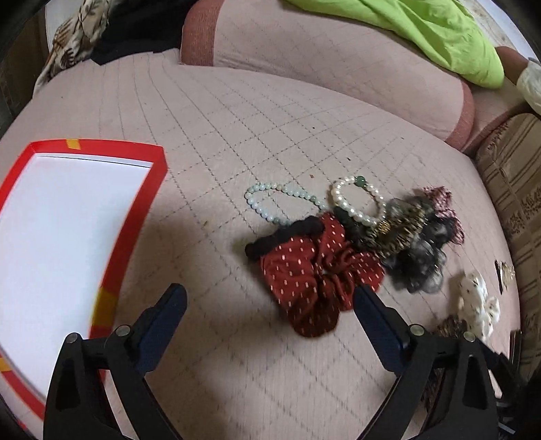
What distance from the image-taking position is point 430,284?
5.85 inches

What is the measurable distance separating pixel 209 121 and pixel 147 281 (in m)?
0.190

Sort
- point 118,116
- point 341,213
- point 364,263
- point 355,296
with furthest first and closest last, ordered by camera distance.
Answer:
point 118,116 → point 341,213 → point 364,263 → point 355,296

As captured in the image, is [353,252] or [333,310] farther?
[353,252]

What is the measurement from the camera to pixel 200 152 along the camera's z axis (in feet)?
0.656

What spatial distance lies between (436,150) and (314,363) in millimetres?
472

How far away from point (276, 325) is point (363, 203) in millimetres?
151

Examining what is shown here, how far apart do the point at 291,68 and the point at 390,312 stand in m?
0.452

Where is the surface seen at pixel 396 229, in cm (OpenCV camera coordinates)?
(10.8, 0.8, 15.8)

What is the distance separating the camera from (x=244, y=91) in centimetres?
27.8

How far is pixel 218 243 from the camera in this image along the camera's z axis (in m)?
0.159

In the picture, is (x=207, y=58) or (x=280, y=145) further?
(x=207, y=58)

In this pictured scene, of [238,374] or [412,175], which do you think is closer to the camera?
[238,374]

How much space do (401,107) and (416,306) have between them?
442mm

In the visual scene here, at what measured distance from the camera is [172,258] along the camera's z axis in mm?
145

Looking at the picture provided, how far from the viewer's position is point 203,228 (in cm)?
16.2

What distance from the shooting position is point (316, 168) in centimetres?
21.8

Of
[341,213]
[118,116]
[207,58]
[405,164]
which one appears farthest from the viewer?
[207,58]

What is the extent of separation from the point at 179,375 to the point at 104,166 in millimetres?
201

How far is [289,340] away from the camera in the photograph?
13.2cm

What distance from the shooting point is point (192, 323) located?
126 mm

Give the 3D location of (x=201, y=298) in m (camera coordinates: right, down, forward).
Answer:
(-0.049, 0.055, 0.136)

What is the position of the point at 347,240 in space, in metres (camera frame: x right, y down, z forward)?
(0.060, 0.016, 0.157)
